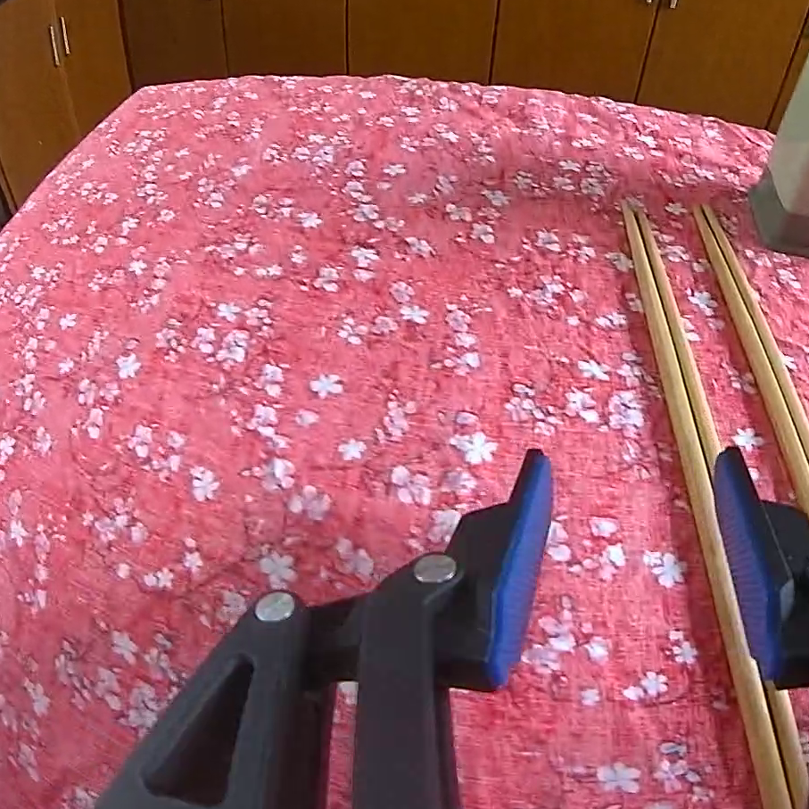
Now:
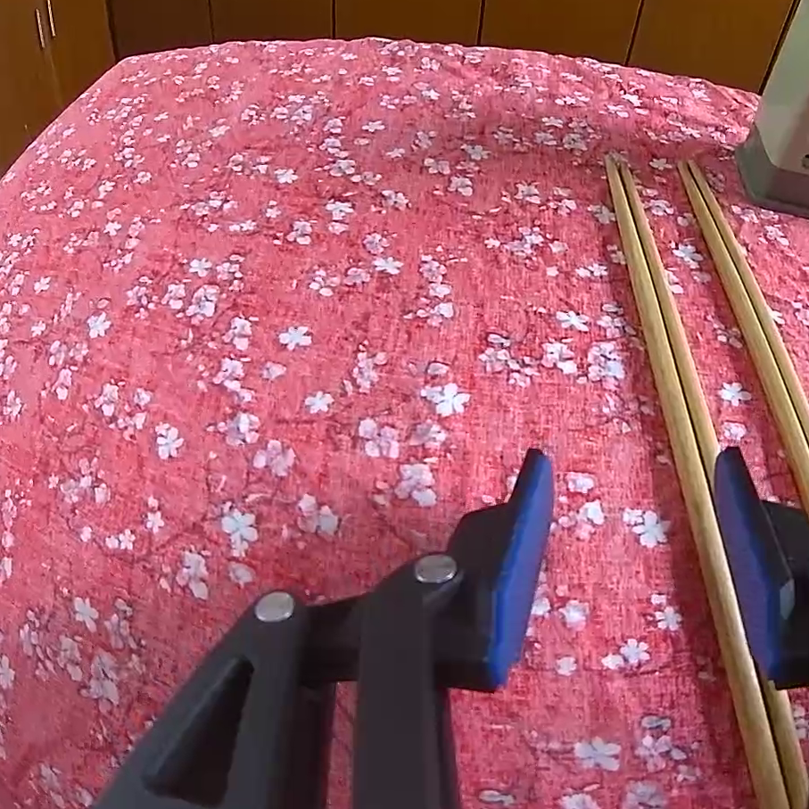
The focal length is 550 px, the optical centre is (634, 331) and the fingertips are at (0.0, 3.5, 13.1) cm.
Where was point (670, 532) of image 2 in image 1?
[687, 572]
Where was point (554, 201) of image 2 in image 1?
[573, 248]
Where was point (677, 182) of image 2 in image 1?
[692, 227]
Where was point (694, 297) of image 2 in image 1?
[709, 344]
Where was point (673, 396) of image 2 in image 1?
[690, 441]
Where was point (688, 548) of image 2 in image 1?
[703, 588]
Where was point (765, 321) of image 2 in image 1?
[777, 366]
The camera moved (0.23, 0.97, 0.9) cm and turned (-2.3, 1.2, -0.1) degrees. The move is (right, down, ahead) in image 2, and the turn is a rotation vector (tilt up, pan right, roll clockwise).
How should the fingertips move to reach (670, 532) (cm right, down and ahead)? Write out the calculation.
Same point in image 1: (687, 572)
Lens distortion: too large to triangulate
Depth ~ 14.7 cm
Right of the camera ~ 1.0 cm
Down from the camera ~ 5.6 cm
From the fingertips = (right, down, depth) - fingertips = (1.0, 5.6, 14.7) - (0.0, 3.5, 13.1) = (1.0, 2.1, 1.6) cm
Between the fingers? no
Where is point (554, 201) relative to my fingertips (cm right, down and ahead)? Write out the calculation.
Same point in image 1: (573, 248)
Lens distortion: too large to triangulate
Depth ~ 22.9 cm
Right of the camera ~ -3.4 cm
Down from the camera ~ -5.6 cm
From the fingertips = (right, down, depth) - fingertips = (-3.4, -5.6, 22.9) - (0.0, 3.5, 13.1) = (-3.4, -9.1, 9.8) cm
Between the fingers? no
